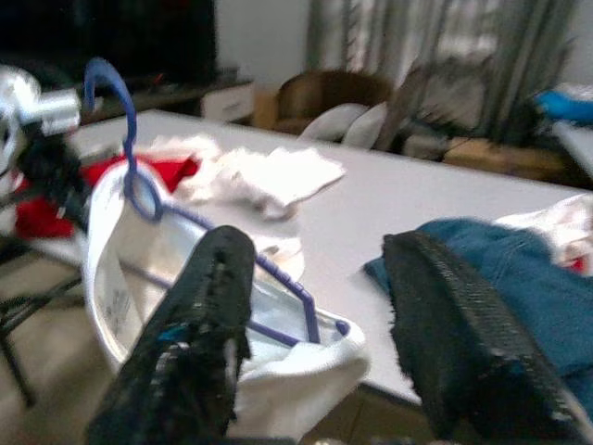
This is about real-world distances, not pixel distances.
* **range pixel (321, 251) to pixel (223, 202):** 22.4 centimetres
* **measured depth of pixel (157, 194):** 26.7 centimetres
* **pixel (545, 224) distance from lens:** 54.8 centimetres
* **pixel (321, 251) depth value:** 53.8 centimetres
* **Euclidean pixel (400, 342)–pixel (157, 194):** 22.5 centimetres
